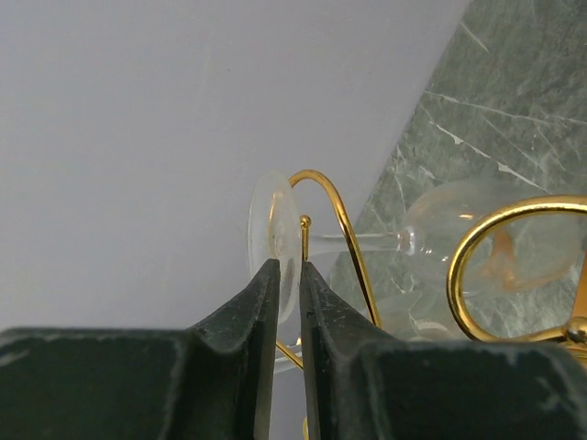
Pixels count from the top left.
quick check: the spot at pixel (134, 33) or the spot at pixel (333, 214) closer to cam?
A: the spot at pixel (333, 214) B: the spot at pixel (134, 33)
B
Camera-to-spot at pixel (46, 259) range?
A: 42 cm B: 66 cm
A
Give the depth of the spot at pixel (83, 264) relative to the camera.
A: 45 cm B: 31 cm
A
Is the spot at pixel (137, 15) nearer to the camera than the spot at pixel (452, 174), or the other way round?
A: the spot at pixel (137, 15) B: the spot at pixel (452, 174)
A
